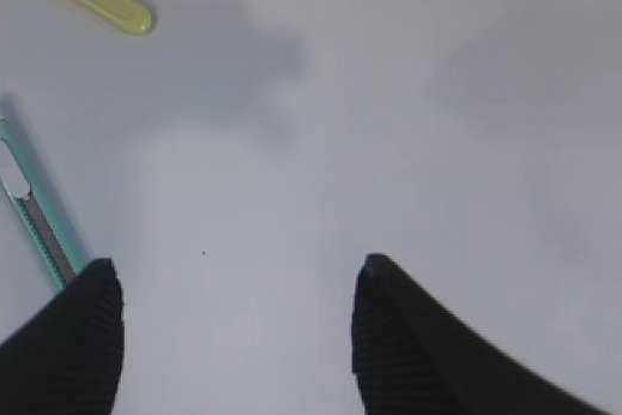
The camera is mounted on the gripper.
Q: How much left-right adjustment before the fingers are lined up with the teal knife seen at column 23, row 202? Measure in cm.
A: 9 cm to the left
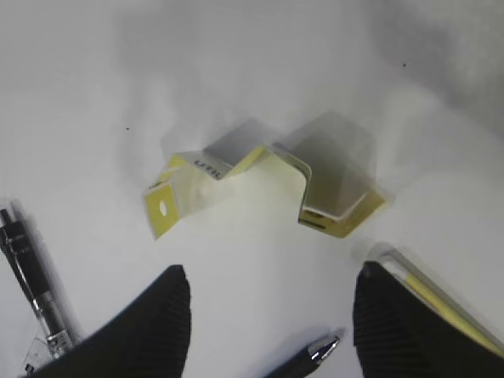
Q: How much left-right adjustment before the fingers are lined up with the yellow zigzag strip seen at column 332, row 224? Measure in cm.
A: 3 cm to the right
